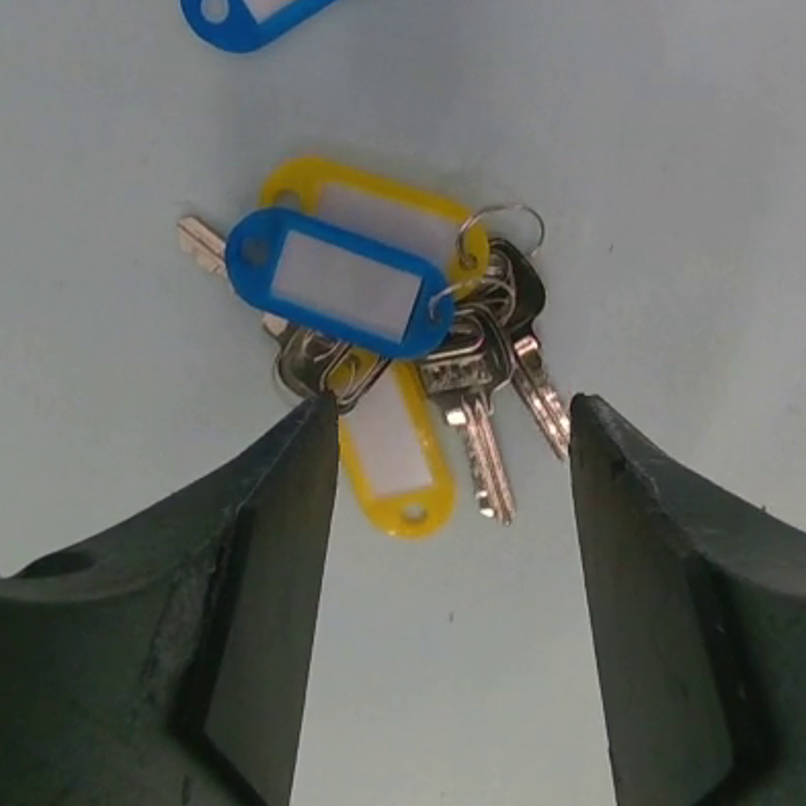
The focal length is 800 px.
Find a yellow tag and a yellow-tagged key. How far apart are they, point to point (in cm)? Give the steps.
Yellow tag: pixel (392, 456), depth ≈ 18.0 cm
Yellow-tagged key: pixel (415, 220), depth ≈ 16.4 cm
Gap in the image plane ≈ 5.1 cm
Depth gap = 18.0 − 16.4 = 1.6 cm
Distance = √(gap in the image plane² + depth gap²) = √(5.1² + 1.6²) = 5.3 cm
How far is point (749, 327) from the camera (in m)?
0.171
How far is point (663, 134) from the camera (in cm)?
16.1
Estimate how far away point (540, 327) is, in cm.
17.3
